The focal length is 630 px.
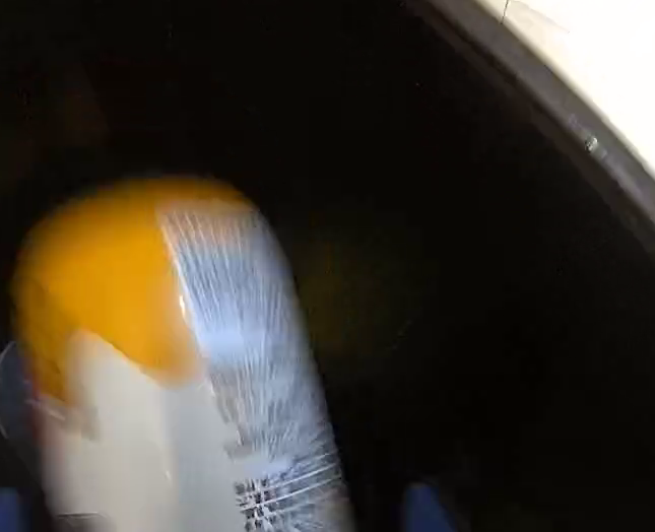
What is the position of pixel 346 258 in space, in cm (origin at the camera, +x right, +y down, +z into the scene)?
(0.7, -0.3, 23.8)

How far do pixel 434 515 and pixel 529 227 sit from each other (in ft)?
0.261

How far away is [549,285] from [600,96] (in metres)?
0.955

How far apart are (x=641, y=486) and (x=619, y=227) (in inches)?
2.99

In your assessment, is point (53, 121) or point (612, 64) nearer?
point (53, 121)

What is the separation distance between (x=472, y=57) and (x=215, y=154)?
5.63 inches

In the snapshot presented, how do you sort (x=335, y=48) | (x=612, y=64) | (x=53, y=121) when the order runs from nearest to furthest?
1. (x=335, y=48)
2. (x=53, y=121)
3. (x=612, y=64)

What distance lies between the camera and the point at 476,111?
0.145 m

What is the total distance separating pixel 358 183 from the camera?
0.201 metres

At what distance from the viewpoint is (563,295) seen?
159 millimetres

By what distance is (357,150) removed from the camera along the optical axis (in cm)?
18.9

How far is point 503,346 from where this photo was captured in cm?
19.1

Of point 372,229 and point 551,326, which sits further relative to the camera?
point 372,229

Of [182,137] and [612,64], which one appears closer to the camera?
[182,137]

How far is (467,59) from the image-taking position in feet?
0.450

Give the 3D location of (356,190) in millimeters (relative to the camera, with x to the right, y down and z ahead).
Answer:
(10, -25, 205)

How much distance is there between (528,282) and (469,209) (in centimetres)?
2.6

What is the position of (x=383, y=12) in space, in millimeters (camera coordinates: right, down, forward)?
(16, -62, 145)

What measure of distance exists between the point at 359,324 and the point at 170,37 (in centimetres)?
13.7

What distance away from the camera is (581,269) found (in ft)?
0.487

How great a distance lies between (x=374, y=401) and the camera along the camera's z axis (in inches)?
11.29

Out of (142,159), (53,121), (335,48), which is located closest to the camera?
(335,48)

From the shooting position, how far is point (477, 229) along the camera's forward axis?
0.562 feet
